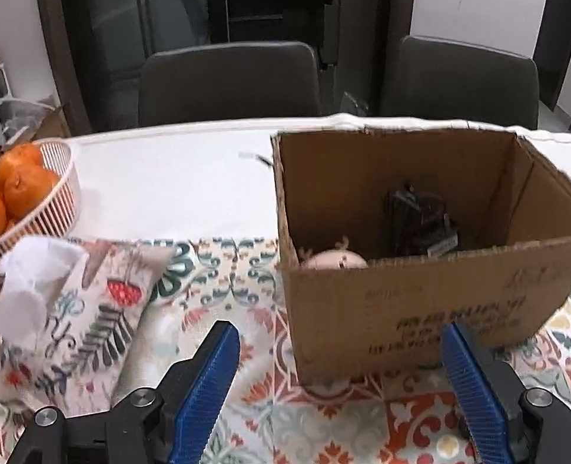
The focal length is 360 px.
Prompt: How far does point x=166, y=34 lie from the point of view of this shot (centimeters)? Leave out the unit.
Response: 132.9

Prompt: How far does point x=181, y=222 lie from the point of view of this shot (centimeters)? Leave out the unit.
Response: 43.9

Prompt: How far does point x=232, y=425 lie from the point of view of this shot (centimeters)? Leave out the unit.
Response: 26.1

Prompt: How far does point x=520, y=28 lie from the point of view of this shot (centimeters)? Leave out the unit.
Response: 108.8

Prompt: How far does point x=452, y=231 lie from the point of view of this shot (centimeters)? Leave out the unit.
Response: 31.2

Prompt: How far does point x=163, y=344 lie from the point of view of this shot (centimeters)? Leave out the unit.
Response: 31.8

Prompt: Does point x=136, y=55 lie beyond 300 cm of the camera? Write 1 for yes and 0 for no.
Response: 0

